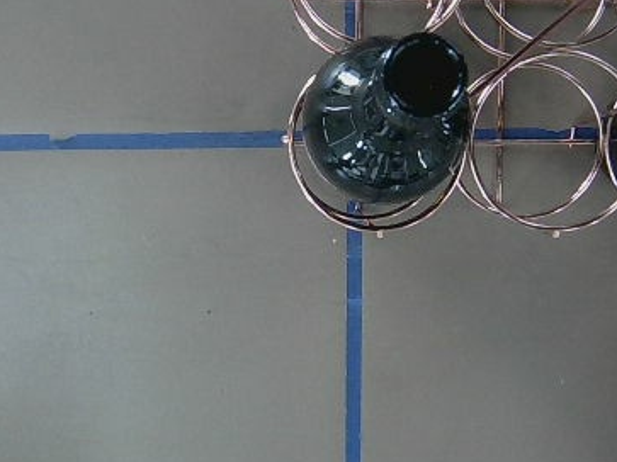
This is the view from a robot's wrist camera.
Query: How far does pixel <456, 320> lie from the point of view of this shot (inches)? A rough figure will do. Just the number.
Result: 20
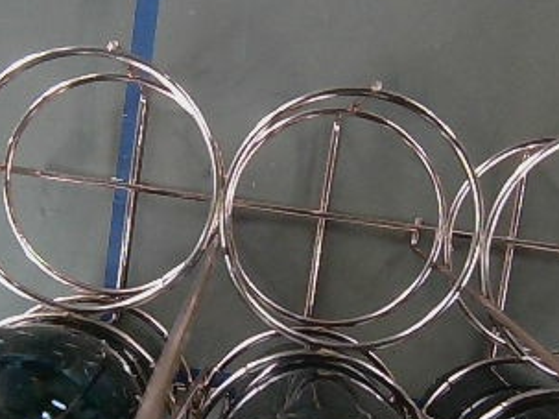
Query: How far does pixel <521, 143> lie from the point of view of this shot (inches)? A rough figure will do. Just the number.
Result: 15
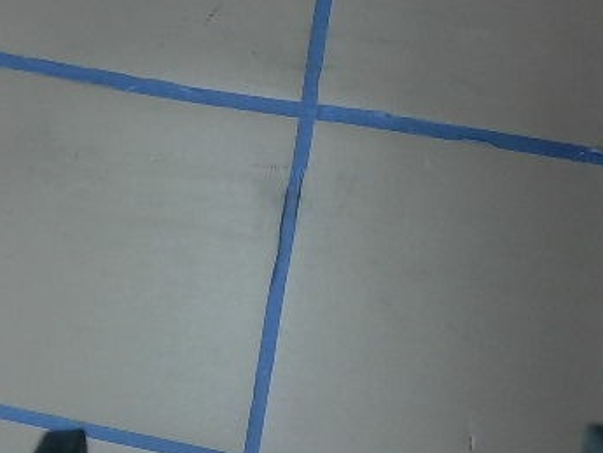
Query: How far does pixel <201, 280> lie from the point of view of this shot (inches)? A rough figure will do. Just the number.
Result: 21
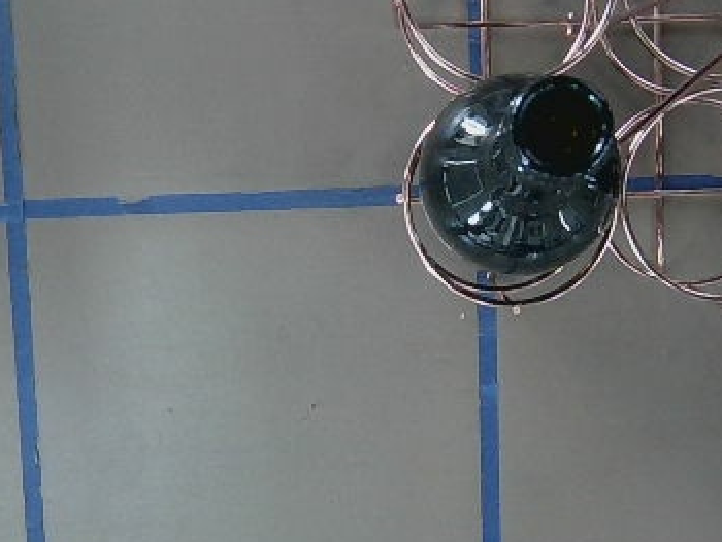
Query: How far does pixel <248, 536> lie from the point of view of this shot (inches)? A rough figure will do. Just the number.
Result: 20
